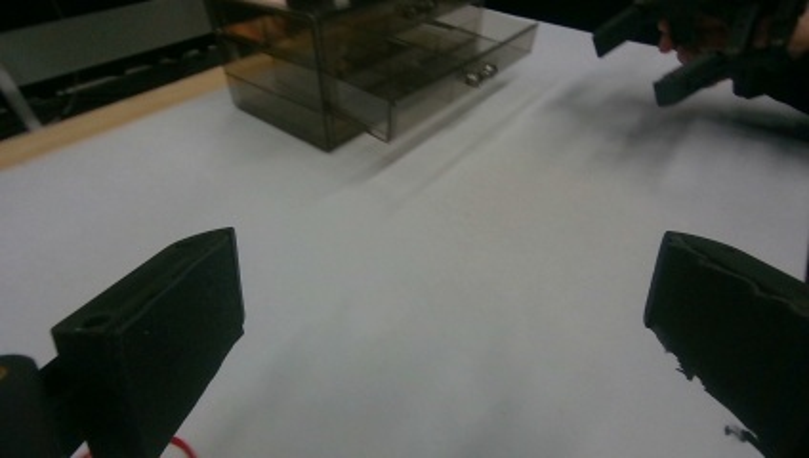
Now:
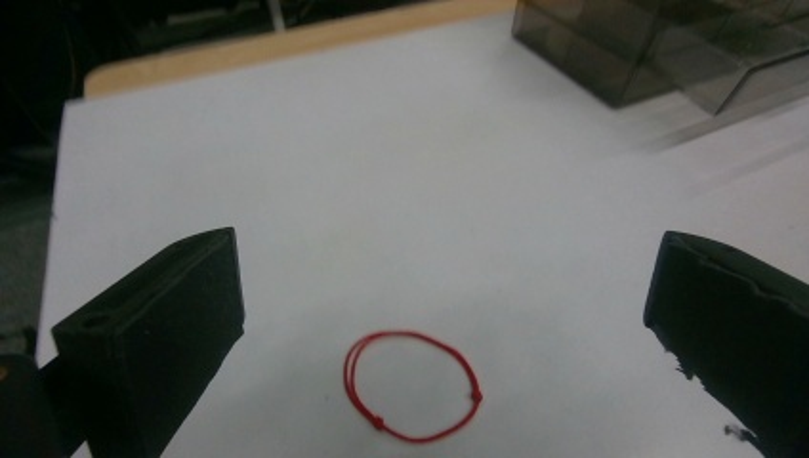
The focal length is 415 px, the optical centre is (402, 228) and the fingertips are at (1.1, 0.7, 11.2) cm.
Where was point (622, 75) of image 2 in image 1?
[321, 124]
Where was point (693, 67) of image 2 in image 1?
[366, 108]
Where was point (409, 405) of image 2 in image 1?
out of view
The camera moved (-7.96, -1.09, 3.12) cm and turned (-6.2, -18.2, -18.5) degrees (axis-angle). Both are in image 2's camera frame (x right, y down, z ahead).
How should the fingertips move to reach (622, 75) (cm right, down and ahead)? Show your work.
Match in image 1: (321, 124)
Lens distortion: small
Corrected for the turn = (321, 124) rotated by (6.2, 18.2, 18.5) degrees = (498, 75)
Shift in x = 498 - 622 = -124 px
Pixels from centre = 498 - 402 = 96 px
Depth = (focal length × move right - pixels from centre × move ahead) / shift = (415 × (-7.96) - 96 × 3.12) / (-124) = (-3303.4 - 299.52) / (-124) = -3602.92 / (-124) = 29.1 cm
Right of the camera ≈ 15.7 cm
Down from the camera ≈ -10.8 cm
From the fingertips = (right, down, depth) - fingertips = (15.7, -10.8, 29.1) - (1.1, 0.7, 11.2) = (14.6, -11.5, 17.9) cm
Between the fingers? no
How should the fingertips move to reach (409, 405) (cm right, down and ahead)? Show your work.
Match in image 1: out of view, so can't triangulate
Estimated depth ≈ 16.8 cm
Right of the camera = (x - centre x) × depth / focal length = (409 - 402) × 16.8 / 415 = 0.3 cm
Down from the camera = (y - centre y) × depth / focal length = (405 - 228) × 16.8 / 415 = 7.2 cm
From the fingertips = (right, down, depth) - fingertips = (0.3, 7.2, 16.8) - (1.1, 0.7, 11.2) = (-0.8, 6.5, 5.6) cm
Between the fingers? no
